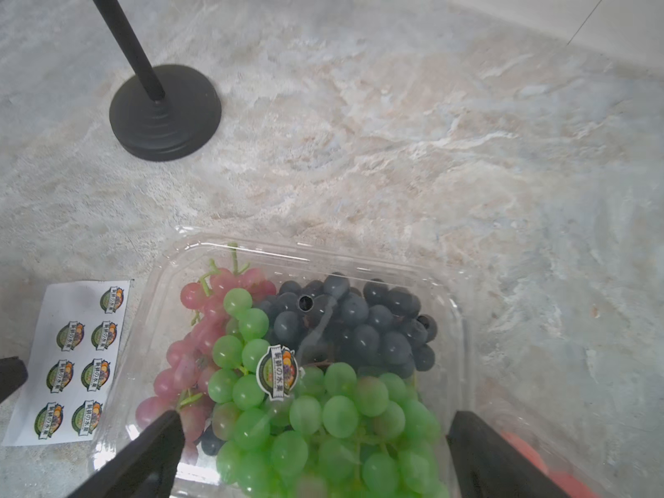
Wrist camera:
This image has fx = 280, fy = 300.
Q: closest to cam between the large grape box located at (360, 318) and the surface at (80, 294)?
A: the large grape box located at (360, 318)
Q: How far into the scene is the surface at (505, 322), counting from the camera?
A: 24.7 centimeters
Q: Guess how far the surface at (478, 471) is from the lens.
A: 7.6 centimeters
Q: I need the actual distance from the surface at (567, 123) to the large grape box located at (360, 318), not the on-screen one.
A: 33.3 centimeters
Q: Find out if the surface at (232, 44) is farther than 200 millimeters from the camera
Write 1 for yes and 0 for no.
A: 1
